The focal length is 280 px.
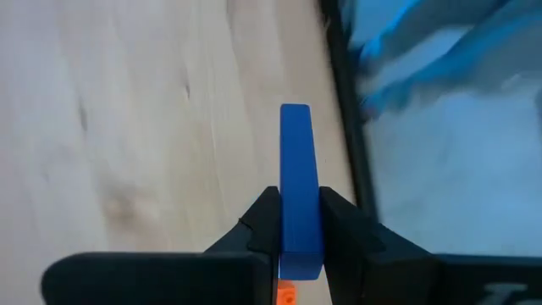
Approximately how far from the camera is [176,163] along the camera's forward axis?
259mm

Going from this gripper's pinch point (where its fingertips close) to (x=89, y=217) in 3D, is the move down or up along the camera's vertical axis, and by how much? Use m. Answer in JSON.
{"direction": "down", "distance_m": 0.035}

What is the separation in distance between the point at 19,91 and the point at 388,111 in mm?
363

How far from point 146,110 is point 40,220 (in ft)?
0.412

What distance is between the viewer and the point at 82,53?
24.1 centimetres

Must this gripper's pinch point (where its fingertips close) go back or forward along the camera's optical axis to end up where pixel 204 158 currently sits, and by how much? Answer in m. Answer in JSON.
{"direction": "forward", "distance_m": 0.156}

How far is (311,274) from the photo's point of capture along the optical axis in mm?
87

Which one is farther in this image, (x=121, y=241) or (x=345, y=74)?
(x=345, y=74)

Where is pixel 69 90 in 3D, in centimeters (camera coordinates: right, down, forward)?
(-17.8, -5.7, 23.6)

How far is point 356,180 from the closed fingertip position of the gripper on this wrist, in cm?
21.5

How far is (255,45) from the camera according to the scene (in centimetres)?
28.7

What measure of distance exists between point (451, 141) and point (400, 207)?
11.4 centimetres

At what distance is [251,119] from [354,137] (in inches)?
4.58

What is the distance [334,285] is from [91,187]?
23.7 centimetres

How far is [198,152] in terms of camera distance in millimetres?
265

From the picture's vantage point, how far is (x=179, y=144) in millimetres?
260

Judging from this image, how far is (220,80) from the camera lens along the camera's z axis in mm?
275

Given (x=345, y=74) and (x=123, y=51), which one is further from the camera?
(x=345, y=74)

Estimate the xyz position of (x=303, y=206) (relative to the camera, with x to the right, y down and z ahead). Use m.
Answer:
(0.010, 0.017, 0.091)

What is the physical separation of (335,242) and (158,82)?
0.240 metres

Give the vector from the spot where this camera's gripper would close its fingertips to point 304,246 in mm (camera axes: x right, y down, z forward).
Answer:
(-1, 8, -28)

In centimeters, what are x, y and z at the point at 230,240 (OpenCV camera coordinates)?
(-1.0, 2.0, 6.5)

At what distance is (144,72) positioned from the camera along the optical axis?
255 mm

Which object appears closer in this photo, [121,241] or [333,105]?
[121,241]

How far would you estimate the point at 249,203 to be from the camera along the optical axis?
10.89 inches
